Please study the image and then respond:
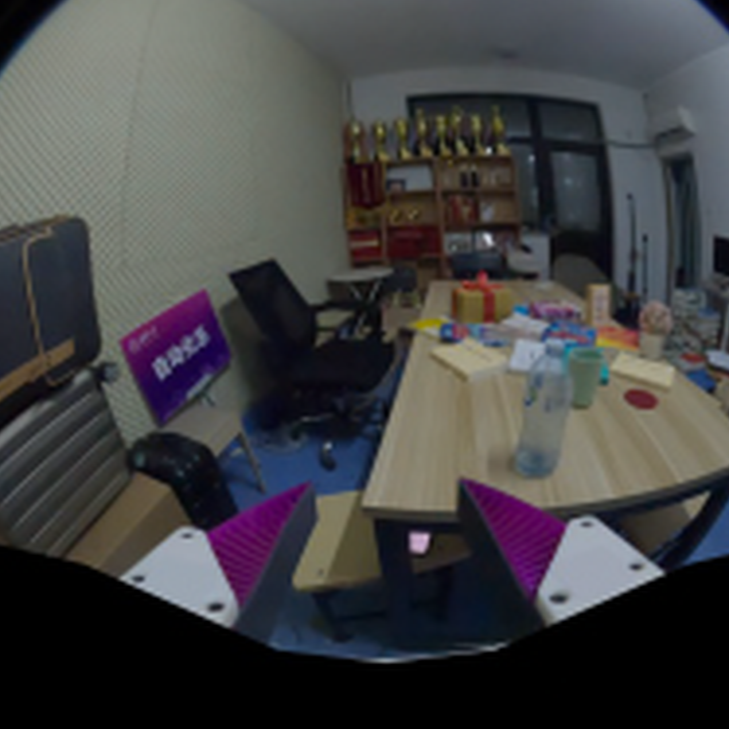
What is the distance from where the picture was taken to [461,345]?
0.975 m

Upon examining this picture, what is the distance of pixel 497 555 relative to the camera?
91 mm

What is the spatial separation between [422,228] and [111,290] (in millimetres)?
3060

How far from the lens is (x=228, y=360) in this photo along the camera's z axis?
1768mm

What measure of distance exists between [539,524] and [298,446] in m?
1.937

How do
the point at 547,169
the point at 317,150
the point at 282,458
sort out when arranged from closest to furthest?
the point at 282,458
the point at 317,150
the point at 547,169

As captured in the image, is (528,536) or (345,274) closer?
(528,536)

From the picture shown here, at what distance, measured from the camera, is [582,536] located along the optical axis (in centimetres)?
7.9

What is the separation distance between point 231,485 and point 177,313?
0.894 meters

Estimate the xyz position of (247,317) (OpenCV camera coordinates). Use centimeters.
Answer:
(-73.2, -28.6, 202.6)

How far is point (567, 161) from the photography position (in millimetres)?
2788

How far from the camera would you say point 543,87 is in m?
2.409

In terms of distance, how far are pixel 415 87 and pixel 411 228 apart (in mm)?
1746

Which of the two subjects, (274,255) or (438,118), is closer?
(274,255)

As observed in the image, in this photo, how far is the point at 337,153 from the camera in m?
3.046

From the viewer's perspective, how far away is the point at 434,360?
93.8 cm

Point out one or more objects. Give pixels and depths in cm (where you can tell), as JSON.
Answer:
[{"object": "black office chair", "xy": [309, 341], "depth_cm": 193.9}, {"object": "long wooden table", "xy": [465, 438], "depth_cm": 58.9}, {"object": "purple sign board", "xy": [177, 360], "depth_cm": 141.5}, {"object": "shelf", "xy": [438, 192], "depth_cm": 311.5}, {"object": "window", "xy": [575, 161]}]

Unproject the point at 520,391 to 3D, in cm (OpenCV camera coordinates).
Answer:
(35.3, 6.4, 71.8)
